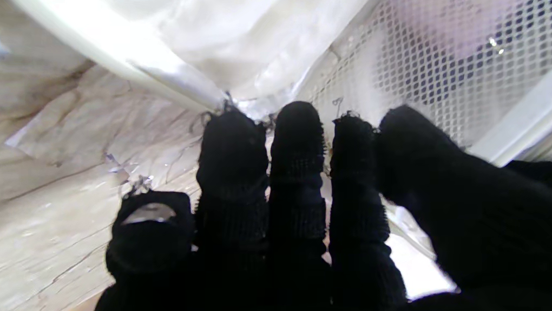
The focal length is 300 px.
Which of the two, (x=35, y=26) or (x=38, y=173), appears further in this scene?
(x=38, y=173)

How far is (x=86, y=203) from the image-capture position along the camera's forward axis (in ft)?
0.560

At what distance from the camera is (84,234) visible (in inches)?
7.95

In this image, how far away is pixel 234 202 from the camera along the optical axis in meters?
0.087

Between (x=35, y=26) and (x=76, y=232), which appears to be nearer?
(x=35, y=26)

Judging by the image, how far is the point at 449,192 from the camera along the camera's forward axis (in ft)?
0.218

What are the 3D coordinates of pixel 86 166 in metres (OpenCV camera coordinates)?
(-0.093, 0.006, 0.143)

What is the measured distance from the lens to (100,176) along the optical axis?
0.156 meters

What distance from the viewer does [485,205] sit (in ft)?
0.197

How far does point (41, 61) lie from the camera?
8.7cm

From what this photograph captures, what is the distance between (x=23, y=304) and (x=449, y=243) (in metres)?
0.313

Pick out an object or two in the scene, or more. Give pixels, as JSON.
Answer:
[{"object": "mesh pocket", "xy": [414, 57]}]

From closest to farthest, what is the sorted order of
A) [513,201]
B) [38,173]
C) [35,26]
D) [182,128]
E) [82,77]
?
[513,201] < [35,26] < [82,77] < [38,173] < [182,128]

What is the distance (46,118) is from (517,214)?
0.455 ft

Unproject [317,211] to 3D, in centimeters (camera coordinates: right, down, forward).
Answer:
(1.5, 2.0, 10.6)

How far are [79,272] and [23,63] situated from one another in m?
0.244

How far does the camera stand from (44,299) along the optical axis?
0.253 metres

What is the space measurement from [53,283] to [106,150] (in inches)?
6.94
